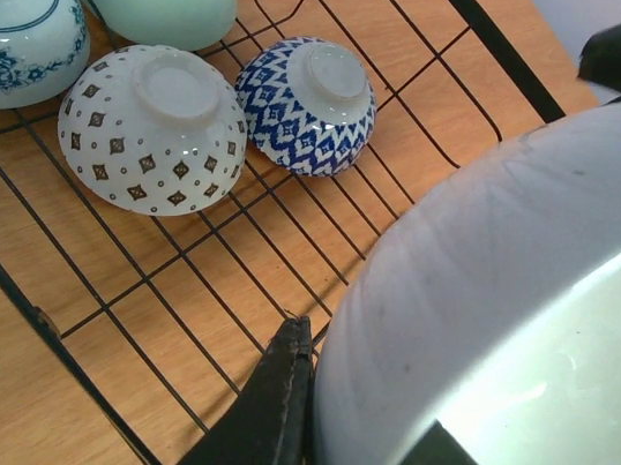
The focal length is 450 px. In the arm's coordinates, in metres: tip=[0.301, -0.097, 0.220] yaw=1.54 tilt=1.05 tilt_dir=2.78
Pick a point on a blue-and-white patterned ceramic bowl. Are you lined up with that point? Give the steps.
Blue-and-white patterned ceramic bowl: pixel (304, 92)
Going straight down, the gripper lands at: (330, 344)
Error right in the image ≈ 0.052 m, ignoring height (the point only appears left of the landing spot because of the viewpoint)
Error up in the image ≈ 0.194 m
Image right, in the arm's axes = (cos(yaw), sin(yaw)) = (cos(1.54), sin(1.54)) = (0.031, 1.000)
Image up, in the arm's axes = (-sin(yaw), cos(yaw)) = (-1.000, 0.031)
Move = error right · image right + error up · image up = 0.052 · (0.031, 1.000) + 0.194 · (-1.000, 0.031) = (-0.192, 0.058) m
Goal = tip + move = (0.301, -0.097) + (-0.192, 0.058) = (0.109, -0.039) m
Length of the move = √((-0.192)² + 0.058²) = 0.201 m
Lined up (within 0.02 m)? 0.201 ≥ 0.02, so no
